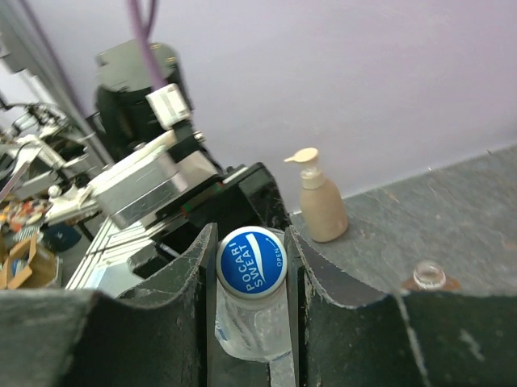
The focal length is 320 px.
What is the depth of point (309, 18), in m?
0.632
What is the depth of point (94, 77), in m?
0.682
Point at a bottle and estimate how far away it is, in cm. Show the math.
Location: (324, 213)
Endpoints: (299, 200), (337, 188)
Size in pixels = √((337 − 299)² + (200 − 188)²) = 40 px
Real size ≈ 7.9 cm
Distance from the camera = focal length × real size ÷ size in pixels = 320 × 7.9 ÷ 40 = 63.2 cm
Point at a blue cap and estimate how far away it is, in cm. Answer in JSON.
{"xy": [252, 257], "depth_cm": 10.3}
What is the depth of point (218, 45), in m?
0.655
